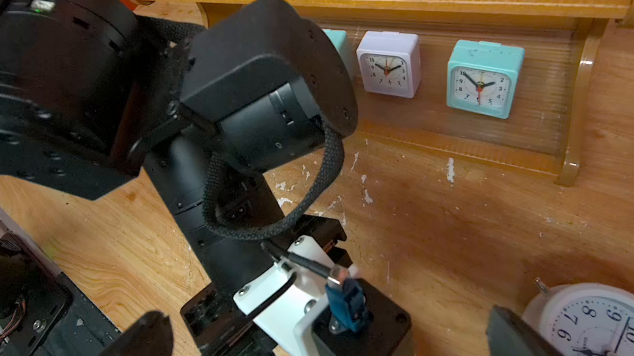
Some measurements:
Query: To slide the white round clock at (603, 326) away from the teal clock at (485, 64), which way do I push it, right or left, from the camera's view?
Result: Right.
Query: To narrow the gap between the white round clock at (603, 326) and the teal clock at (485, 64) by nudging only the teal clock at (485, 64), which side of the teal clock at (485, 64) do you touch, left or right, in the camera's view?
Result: Left.
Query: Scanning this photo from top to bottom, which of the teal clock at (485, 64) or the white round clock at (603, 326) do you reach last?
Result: The white round clock.
